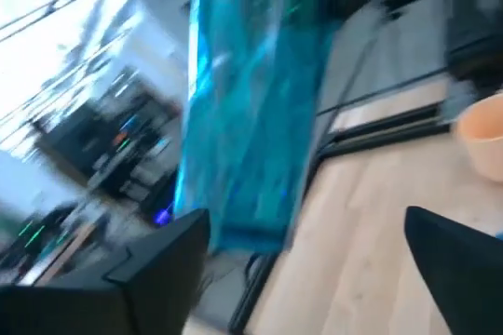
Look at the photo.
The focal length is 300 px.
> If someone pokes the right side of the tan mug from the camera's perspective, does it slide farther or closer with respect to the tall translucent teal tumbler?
closer
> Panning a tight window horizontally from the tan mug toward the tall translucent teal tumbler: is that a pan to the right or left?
left
